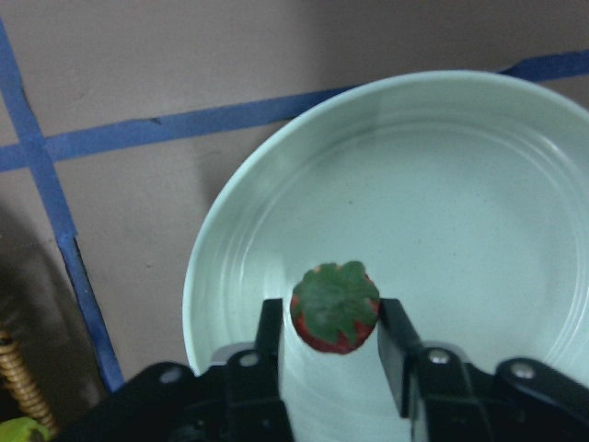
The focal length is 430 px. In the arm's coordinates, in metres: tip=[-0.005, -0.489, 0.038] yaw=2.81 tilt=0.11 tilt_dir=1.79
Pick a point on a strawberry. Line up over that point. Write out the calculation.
Strawberry: at (334, 303)
Where the gripper would land: (332, 324)
Error right in the picture ≈ 0.000 m
Error up in the picture ≈ 0.012 m
Picture right, in the arm's axes = (cos(yaw), sin(yaw)) = (cos(2.81), sin(2.81)) = (-0.946, 0.326)
Picture up, in the arm's axes = (-sin(yaw), cos(yaw)) = (-0.326, -0.946)
Move = error right × picture right + error up × picture up = 0.000 × (-0.946, 0.326) + 0.012 × (-0.326, -0.946) = (-0.004, -0.011) m
New position = tip + move = (-0.005, -0.489) + (-0.004, -0.011) = (-0.009, -0.500) m
Length of the move = √((-0.004)² + (-0.011)²) = 0.012 m
Already lined up (within 0.02 m)? 0.012 < 0.02, so yes
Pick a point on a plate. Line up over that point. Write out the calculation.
Plate: at (440, 179)
Where the gripper would land: (332, 324)
Error right in the picture ≈ 0.047 m
Error up in the picture ≈ 0.047 m
Picture right, in the arm's axes = (cos(yaw), sin(yaw)) = (cos(2.81), sin(2.81)) = (-0.946, 0.326)
Picture up, in the arm's axes = (-sin(yaw), cos(yaw)) = (-0.326, -0.946)
Move = error right × picture right + error up × picture up = 0.047 × (-0.946, 0.326) + 0.047 × (-0.326, -0.946) = (-0.060, -0.029) m
New position = tip + move = (-0.005, -0.489) + (-0.060, -0.029) = (-0.065, -0.518) m
Length of the move = √((-0.060)² + (-0.029)²) = 0.067 m
Already lined up (within 0.02 m)? 0.067 ≥ 0.02, so no
